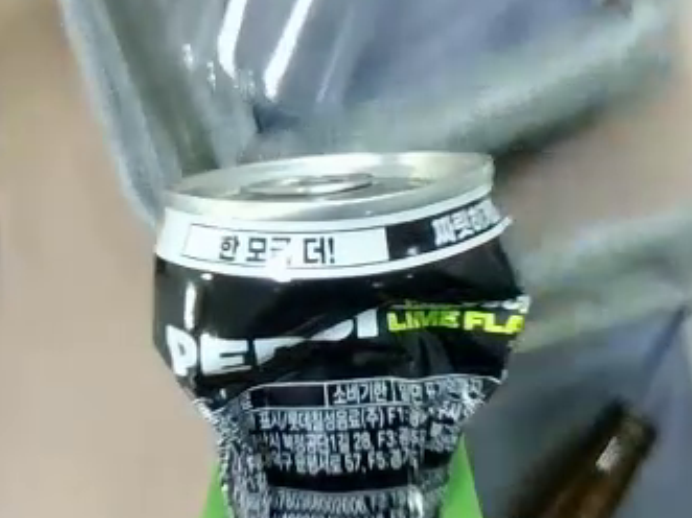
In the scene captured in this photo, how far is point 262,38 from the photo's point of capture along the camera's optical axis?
14.11 inches

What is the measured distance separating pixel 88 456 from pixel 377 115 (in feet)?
0.81

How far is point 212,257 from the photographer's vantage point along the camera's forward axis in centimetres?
10.4

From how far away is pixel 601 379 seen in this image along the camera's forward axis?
31.7cm

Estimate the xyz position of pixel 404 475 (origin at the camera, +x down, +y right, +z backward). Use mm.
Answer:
(32, 9, -110)

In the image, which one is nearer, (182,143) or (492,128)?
(492,128)

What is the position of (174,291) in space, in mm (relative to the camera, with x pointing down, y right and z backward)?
(5, -24, -106)

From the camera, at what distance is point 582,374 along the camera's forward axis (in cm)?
32.0

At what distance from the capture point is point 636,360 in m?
0.31

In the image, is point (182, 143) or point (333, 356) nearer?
point (333, 356)

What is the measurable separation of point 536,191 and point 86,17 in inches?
8.23

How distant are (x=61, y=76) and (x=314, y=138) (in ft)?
0.54

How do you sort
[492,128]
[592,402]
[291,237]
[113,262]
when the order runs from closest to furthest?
1. [291,237]
2. [492,128]
3. [592,402]
4. [113,262]

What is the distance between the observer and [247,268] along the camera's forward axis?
0.333 feet

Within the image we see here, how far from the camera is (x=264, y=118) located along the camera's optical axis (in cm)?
35.9

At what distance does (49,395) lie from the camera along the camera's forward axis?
0.41m

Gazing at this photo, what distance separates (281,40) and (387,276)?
0.28 meters
